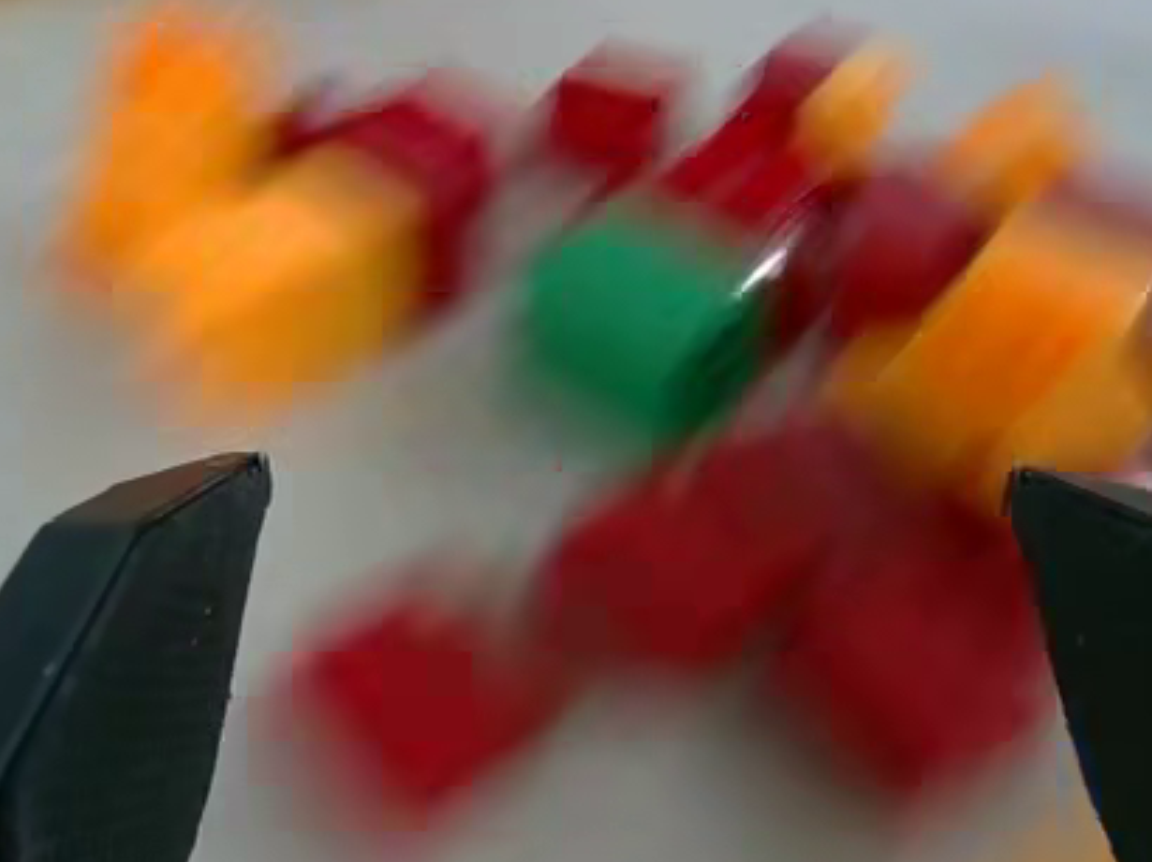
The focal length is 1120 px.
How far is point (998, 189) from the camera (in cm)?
24.3
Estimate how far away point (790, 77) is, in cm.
26.0
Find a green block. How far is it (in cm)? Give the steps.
Location: (639, 315)
Opposite edges: (536, 254), (747, 382)
Span in pixels = √((747 - 536)² + (382 - 254)²) = 247 px
Real span ≈ 4.6 cm
Depth = focal length × real span / span in pixels = 1120 × 4.6 / 247 = 20.9 cm
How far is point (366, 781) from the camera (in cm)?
13.0
